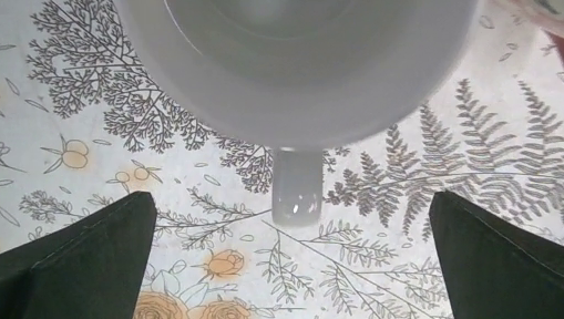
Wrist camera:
1. Please tell me the depth of point (542, 256) as seen from the camera.
A. 21 millimeters
B. 89 millimeters
C. 33 millimeters
D. 55 millimeters
B. 89 millimeters
2. Find the distance between point (429, 236) and point (4, 236).
A. 317 millimeters
B. 217 millimeters
B. 217 millimeters
3. Camera-to-point (4, 236) range?
A. 346 millimeters
B. 241 millimeters
B. 241 millimeters
4. What's the depth to point (282, 235)?
A. 628 millimeters
B. 251 millimeters
C. 397 millimeters
D. 992 millimeters
B. 251 millimeters
5. point (379, 307) or point (560, 265) nearer to camera
A. point (560, 265)
B. point (379, 307)
A. point (560, 265)
6. How far is it from point (58, 249) over to point (560, 265)?
A. 95 millimeters
B. 63 millimeters
A. 95 millimeters
7. Is point (429, 236) or is point (58, 249) the farther one from the camera?
A. point (429, 236)
B. point (58, 249)
A. point (429, 236)
8. Not the pixel distance, the real one: how far is point (542, 256) from point (282, 235)?
A. 752 millimeters
B. 359 millimeters
C. 171 millimeters
C. 171 millimeters
